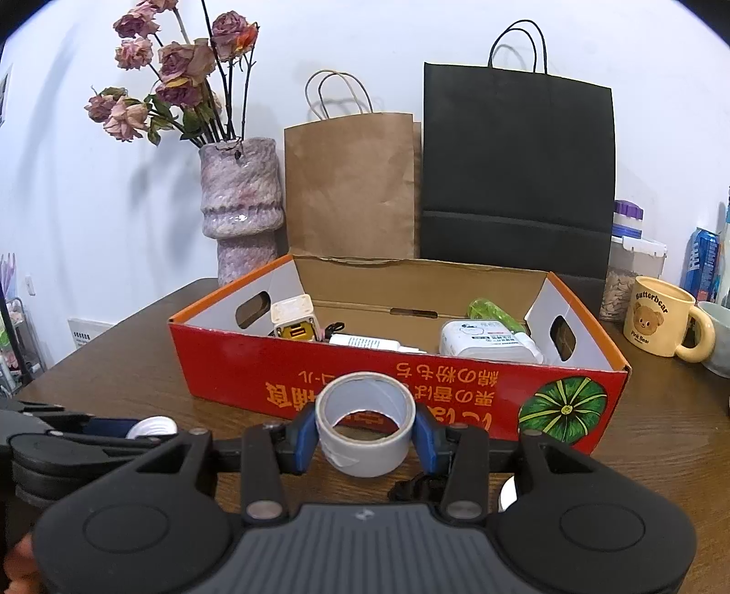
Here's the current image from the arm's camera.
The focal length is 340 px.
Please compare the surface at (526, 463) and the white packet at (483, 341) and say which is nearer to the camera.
Should be the surface at (526, 463).
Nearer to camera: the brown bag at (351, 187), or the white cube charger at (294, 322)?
It looks like the white cube charger is nearer.
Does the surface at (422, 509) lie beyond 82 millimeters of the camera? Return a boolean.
False
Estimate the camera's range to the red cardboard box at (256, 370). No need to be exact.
That's 228 millimeters.
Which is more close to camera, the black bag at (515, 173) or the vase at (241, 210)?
It's the black bag.
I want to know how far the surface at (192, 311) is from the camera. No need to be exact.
263 millimeters, roughly.
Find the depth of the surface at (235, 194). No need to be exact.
The surface at (235, 194) sits about 437 millimeters away.
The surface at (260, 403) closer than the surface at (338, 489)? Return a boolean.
False
